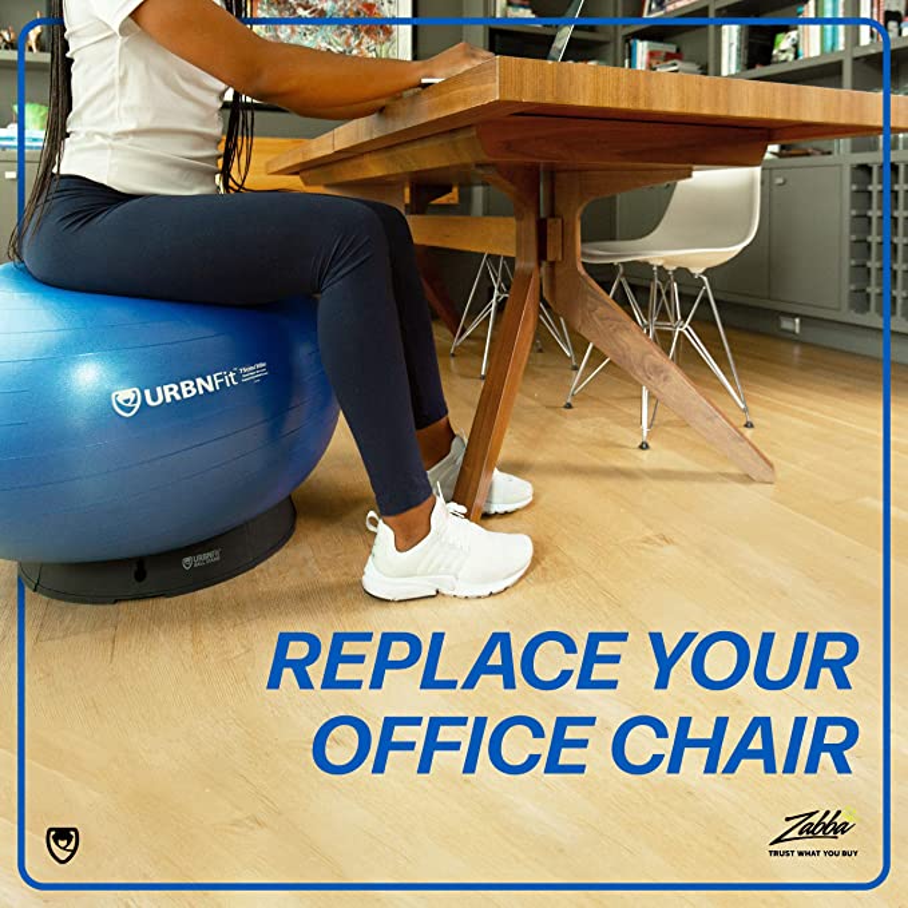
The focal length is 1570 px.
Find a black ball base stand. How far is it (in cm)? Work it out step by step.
Position in the image: (166, 566)
Edges: (32, 590), (292, 534)
Span in pixels = sqrt((292 - 32)^2 + (590 - 534)^2) = 266 px
True span: about 43.7 cm
Distance = focal length * true span / span in pixels = 1570 * 43.7 / 266 = 257.9 cm
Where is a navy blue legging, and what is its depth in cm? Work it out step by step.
Position in the image: (269, 273)
Edges: (60, 181), (437, 377)
Span in pixels = sqrt((437 - 60)^2 + (377 - 181)^2) = 425 px
True span: about 65.1 cm
Distance = focal length * true span / span in pixels = 1570 * 65.1 / 425 = 240.5 cm
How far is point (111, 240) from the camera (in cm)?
238.5
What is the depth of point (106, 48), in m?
2.381
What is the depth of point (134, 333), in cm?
236.1
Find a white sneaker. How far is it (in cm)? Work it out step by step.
Position in the image: (445, 559)
Edges: (365, 566), (531, 554)
Span in pixels = sqrt((531 - 365)^2 + (566 - 554)^2) = 166 px
True span: about 26.7 cm
Distance = focal length * true span / span in pixels = 1570 * 26.7 / 166 = 252.5 cm
